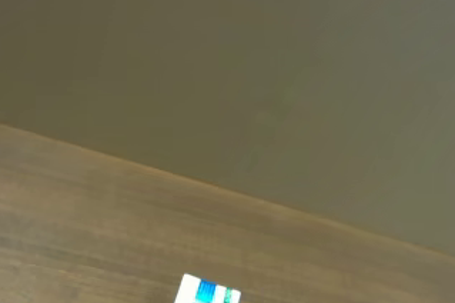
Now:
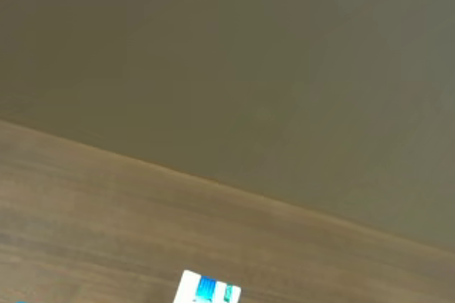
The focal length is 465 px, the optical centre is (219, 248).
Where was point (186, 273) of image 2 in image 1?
[186, 277]
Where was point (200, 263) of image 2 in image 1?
[200, 267]
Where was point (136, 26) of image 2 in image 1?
[136, 31]
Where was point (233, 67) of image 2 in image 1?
[233, 72]
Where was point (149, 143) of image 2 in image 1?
[149, 147]
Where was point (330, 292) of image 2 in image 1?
[329, 295]
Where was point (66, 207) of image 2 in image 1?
[66, 211]
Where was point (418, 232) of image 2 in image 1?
[418, 235]
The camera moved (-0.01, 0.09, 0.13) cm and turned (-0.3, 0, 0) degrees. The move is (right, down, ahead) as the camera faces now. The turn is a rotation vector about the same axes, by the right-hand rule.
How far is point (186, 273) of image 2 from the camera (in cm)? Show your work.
Match in image 1: (186, 277)
Lens distortion: small
Without the rotation = (186, 277) rotated by (0.3, 0, 0) degrees = (186, 275)
Shift in y = 275 - 273 = 2 px, too small to triangulate
Estimated depth: about 39.1 cm
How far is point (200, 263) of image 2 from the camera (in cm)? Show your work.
Match in image 1: (200, 267)
Lens distortion: small
Without the rotation = (200, 267) rotated by (0.3, 0, 0) degrees = (200, 265)
Shift in y = 265 - 263 = 2 px, too small to triangulate
Estimated depth: about 45.6 cm
